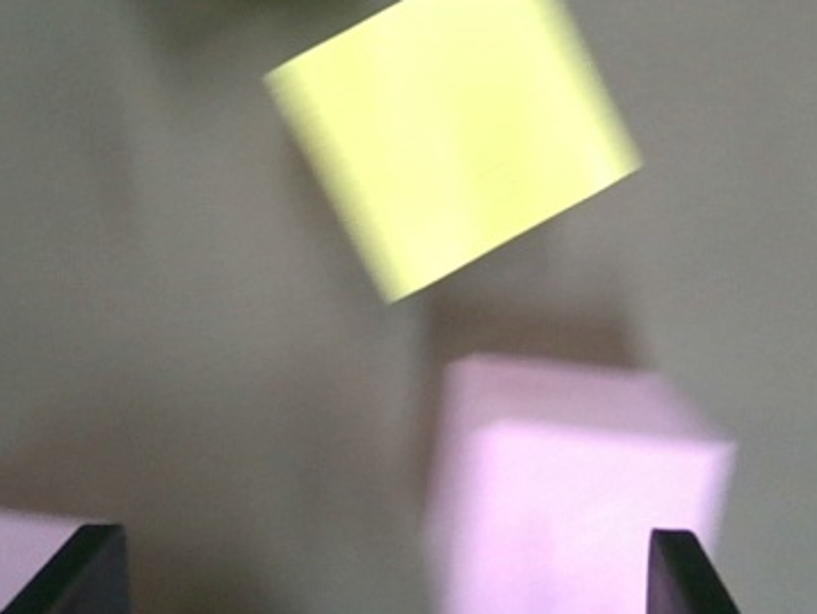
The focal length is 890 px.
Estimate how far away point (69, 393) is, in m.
0.26
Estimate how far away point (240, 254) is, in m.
0.26
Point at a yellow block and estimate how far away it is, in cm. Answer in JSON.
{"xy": [453, 119], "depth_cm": 20.1}
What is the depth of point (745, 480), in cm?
28.8
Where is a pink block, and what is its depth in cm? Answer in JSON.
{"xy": [564, 462], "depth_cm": 21.4}
